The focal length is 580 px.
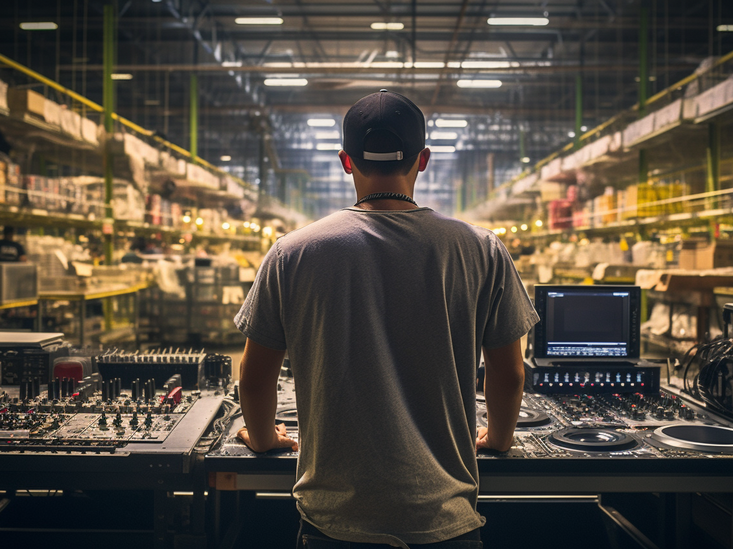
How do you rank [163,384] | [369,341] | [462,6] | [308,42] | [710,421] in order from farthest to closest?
[308,42] > [462,6] > [163,384] > [710,421] > [369,341]

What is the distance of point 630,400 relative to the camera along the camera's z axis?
244cm

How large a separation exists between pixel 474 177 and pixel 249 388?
25752 millimetres

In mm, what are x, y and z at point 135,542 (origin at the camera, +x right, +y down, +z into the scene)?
(-940, 1093, 2409)

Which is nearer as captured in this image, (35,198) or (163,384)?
(163,384)

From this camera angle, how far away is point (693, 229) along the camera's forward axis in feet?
32.5

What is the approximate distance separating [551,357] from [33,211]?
6526 millimetres

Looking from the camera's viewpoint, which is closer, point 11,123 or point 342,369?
point 342,369

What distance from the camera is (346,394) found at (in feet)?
3.79

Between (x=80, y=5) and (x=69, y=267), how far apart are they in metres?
6.93

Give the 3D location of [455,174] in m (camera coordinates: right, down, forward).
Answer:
(4.88, -5.48, 31.90)

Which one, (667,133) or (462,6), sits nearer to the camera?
(667,133)

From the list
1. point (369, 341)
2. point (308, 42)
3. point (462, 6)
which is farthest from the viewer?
point (308, 42)

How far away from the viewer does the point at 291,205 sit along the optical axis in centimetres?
3005

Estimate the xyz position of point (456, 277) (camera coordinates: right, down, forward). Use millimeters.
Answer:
(183, 6, 1182)

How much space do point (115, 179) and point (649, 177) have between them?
8.93 m

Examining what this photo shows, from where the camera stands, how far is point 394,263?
1.15 m

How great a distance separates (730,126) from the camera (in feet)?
25.8

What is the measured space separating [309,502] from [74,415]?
1440 mm

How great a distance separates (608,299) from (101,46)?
14.7m

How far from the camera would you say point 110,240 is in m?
9.50

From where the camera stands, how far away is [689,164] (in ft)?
36.1

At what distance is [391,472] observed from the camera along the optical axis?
1.13m
